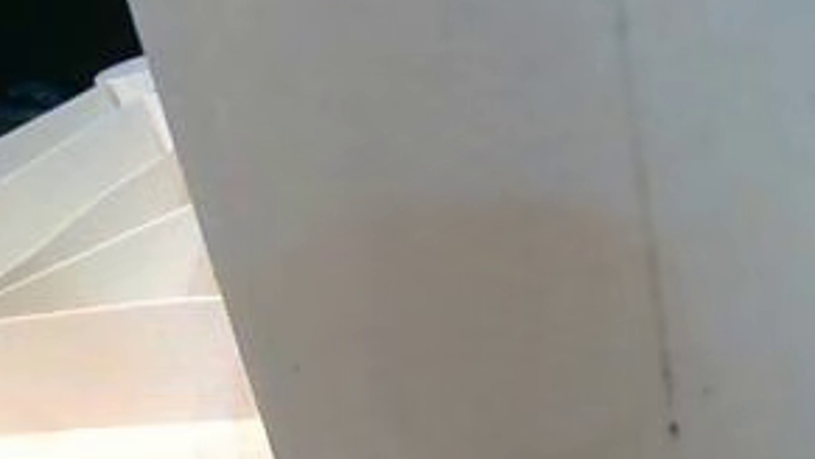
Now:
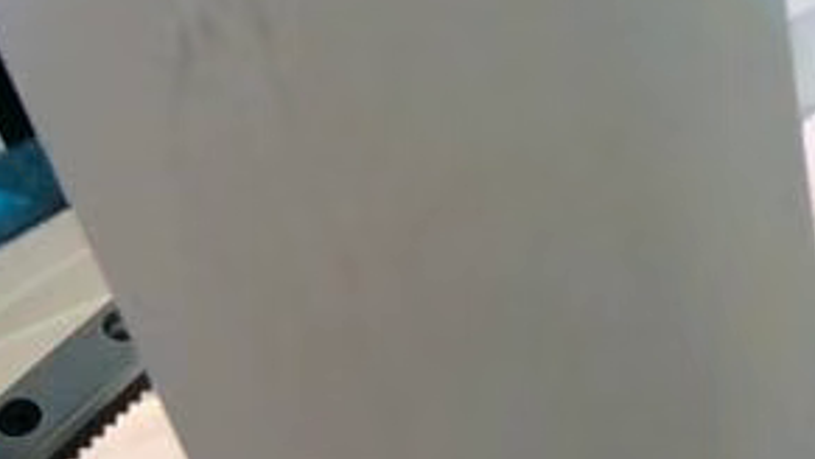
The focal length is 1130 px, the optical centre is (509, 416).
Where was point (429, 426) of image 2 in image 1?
[526, 265]
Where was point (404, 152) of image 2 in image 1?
out of view
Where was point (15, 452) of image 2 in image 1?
out of view
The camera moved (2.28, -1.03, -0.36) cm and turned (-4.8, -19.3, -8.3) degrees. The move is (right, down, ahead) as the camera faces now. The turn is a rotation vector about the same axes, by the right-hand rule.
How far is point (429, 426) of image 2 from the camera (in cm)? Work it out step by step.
Same point in image 1: (526, 265)
Lens distortion: small
Without the rotation = (526, 265) rotated by (4.8, 19.3, 8.3) degrees = (958, 187)
Shift in x = 958 - 429 = 529 px
Pixels from centre = 958 - 509 = 449 px
Depth = (focal length × move right - pixels from centre × move ahead) / shift = (1130 × 2.28 - 449 × (-0.36)) / 529 = (2576.4 - (-161.64)) / 529 = 2738.04 / 529 = 5.2 cm
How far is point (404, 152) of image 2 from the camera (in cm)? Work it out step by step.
Same point in image 1: out of view, so can't triangulate
Depth ≈ 4.9 cm
